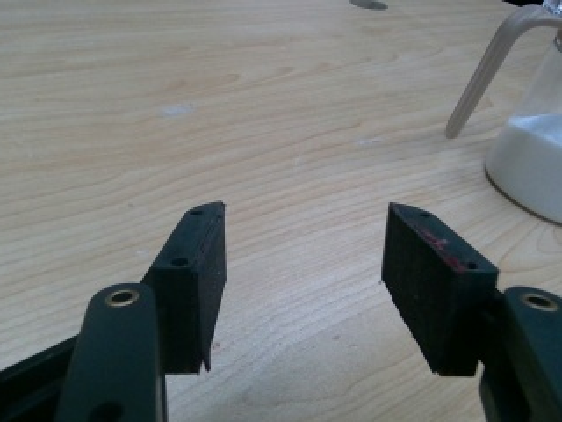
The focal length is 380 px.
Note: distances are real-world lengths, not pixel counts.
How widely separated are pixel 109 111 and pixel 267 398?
0.20 meters

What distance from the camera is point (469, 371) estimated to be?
0.252 ft

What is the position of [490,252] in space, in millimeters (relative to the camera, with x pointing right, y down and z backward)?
(100, 20, -185)

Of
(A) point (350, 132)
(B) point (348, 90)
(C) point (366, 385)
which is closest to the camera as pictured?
(C) point (366, 385)

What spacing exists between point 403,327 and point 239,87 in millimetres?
207

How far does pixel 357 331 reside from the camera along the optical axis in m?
0.14

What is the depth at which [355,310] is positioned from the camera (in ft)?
0.50

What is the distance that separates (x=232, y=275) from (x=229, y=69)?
0.663ft

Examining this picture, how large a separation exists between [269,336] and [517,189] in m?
0.16

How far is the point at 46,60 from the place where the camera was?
27.9 centimetres

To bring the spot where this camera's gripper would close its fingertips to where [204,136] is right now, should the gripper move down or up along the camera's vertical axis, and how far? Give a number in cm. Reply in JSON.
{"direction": "up", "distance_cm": 5.3}

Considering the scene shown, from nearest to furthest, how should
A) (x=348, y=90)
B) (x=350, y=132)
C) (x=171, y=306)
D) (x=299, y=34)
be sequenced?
(x=171, y=306)
(x=350, y=132)
(x=348, y=90)
(x=299, y=34)

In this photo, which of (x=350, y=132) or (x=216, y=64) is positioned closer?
(x=350, y=132)

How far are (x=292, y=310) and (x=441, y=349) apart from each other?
78 mm

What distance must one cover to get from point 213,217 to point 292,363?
6.8 centimetres

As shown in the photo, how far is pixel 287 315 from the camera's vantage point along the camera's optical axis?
0.15 metres

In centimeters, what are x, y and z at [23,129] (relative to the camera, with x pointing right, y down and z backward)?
(-14.9, -4.7, -21.4)

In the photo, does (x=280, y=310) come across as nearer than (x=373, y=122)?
Yes

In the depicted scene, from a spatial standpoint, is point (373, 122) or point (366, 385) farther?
point (373, 122)

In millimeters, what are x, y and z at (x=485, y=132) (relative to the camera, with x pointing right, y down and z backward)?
(144, -55, -273)

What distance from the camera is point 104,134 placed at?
21.9cm

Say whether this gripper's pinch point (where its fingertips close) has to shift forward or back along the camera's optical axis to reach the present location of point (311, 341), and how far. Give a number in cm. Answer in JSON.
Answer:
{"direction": "forward", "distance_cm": 2.6}

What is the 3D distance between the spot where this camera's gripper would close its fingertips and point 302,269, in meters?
0.05

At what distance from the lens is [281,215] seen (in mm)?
187

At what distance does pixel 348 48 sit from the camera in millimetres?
366

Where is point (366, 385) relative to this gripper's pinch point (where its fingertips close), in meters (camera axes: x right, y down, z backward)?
(0.023, 0.052, -0.016)

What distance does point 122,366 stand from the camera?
52 millimetres
